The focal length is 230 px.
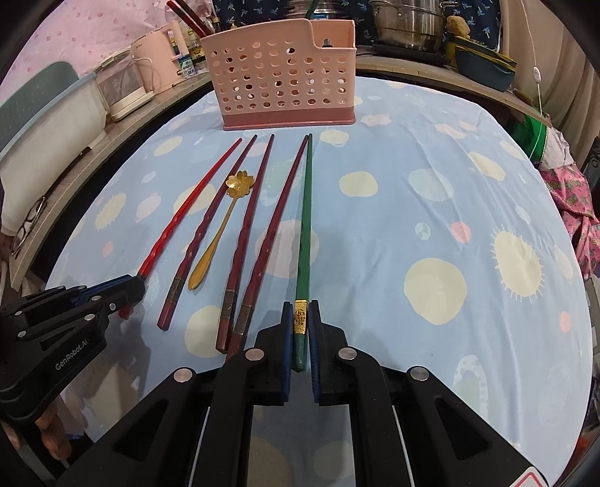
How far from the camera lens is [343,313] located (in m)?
0.133

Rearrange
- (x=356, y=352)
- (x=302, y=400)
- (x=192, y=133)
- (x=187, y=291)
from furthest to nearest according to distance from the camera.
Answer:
(x=192, y=133) > (x=187, y=291) > (x=302, y=400) > (x=356, y=352)

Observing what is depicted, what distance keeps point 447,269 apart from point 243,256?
0.145 m

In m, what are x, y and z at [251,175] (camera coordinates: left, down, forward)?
(0.046, -0.071, 0.204)

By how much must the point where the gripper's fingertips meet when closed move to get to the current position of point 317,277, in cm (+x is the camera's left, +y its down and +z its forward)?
(-0.9, -2.0, 2.0)

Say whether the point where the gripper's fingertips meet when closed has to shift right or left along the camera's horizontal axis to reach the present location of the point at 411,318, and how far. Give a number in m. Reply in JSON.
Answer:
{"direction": "right", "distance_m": 0.065}

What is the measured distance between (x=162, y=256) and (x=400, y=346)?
19.1 cm

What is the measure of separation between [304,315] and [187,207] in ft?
0.519

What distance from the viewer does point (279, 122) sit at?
10.67 inches

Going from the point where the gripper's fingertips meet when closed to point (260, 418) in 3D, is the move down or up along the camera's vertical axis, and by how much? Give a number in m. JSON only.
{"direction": "down", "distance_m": 0.055}

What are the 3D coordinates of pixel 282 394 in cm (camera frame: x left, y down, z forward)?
(0.6, 4.3, 6.1)

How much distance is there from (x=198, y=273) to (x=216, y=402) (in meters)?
0.121

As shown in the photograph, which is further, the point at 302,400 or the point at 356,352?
the point at 302,400

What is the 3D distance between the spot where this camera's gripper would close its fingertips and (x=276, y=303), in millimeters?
21

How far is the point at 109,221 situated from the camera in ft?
0.711

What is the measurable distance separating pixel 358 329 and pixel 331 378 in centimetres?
6.6

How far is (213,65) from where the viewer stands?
0.205m

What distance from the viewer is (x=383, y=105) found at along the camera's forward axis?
0.300 meters

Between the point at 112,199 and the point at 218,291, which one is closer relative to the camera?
the point at 218,291

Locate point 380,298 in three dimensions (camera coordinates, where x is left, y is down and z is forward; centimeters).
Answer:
(-4.8, 2.9, 13.5)

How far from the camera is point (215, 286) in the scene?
152 mm

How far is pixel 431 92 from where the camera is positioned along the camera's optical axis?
35.8cm

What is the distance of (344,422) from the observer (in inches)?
3.84

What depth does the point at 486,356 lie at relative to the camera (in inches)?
3.97

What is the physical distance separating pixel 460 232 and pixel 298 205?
13.5cm

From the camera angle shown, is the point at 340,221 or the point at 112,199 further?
the point at 112,199

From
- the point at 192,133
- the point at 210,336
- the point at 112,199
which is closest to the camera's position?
the point at 210,336
